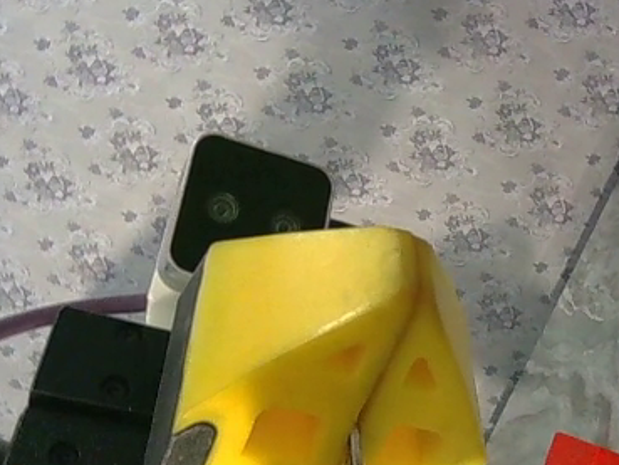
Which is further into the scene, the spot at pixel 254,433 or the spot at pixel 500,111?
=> the spot at pixel 500,111
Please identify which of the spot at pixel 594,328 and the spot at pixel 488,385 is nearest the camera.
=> the spot at pixel 594,328
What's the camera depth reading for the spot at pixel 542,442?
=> 50.8 centimeters
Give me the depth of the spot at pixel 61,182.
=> 64.6 centimeters
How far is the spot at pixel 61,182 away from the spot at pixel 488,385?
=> 46.7 centimeters
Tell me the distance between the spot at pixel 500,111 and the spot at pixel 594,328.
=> 23.2 centimeters
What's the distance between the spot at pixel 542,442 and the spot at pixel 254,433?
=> 48.2 centimeters
